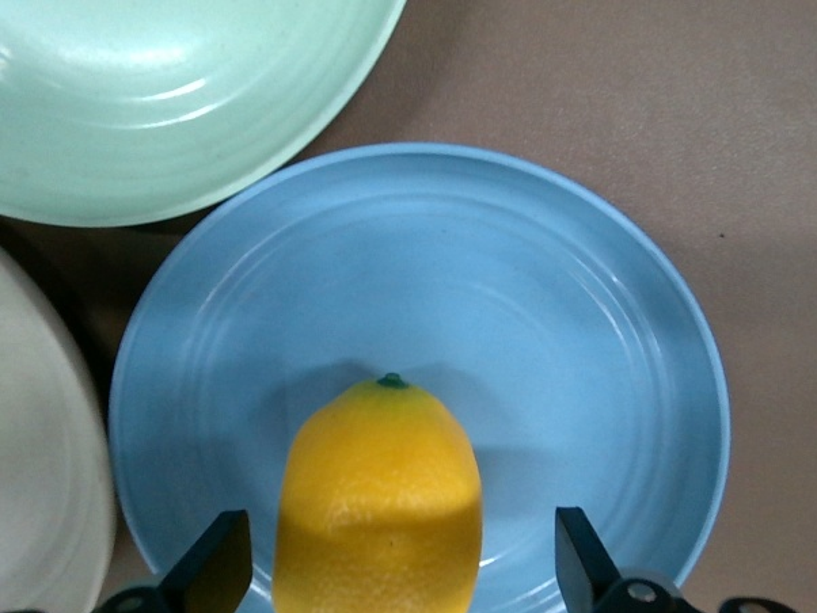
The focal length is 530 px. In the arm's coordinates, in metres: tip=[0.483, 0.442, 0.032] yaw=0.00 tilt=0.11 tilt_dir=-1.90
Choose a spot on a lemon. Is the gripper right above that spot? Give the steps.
Lemon: pixel (377, 545)
Spot straight below the gripper: (403, 518)
Error right in the image ≈ -0.003 m
Error up in the image ≈ 0.015 m, ignoring height (the point only appears below the landing spot because of the viewpoint)
Image right, in the arm's axes = (cos(yaw), sin(yaw)) = (cos(0.00), sin(0.00)) = (1.000, 0.000)
Image up, in the arm's axes = (-sin(yaw), cos(yaw)) = (0.000, 1.000)
Move = error right * image right + error up * image up = -0.003 * (1.000, 0.000) + 0.015 * (0.000, 1.000) = (-0.003, 0.015) m
Goal = tip + move = (0.483, 0.442) + (-0.003, 0.015) = (0.480, 0.457) m
Distance to move = sqrt((-0.003)^2 + 0.015^2) = 0.015 m
Lined up (within 0.02 m)? 0.015 < 0.02, so yes
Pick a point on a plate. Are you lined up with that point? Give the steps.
Plate: pixel (463, 270)
Spot straight below the gripper: (403, 518)
Error right in the image ≈ 0.019 m
Error up in the image ≈ 0.075 m
Image right, in the arm's axes = (cos(yaw), sin(yaw)) = (cos(0.00), sin(0.00)) = (1.000, 0.000)
Image up, in the arm's axes = (-sin(yaw), cos(yaw)) = (0.000, 1.000)
Move = error right * image right + error up * image up = 0.019 * (1.000, 0.000) + 0.075 * (0.000, 1.000) = (0.019, 0.075) m
Goal = tip + move = (0.483, 0.442) + (0.019, 0.075) = (0.502, 0.517) m
Distance to move = sqrt(0.019^2 + 0.075^2) = 0.077 m
Lined up (within 0.02 m)? 0.077 >= 0.02, so no
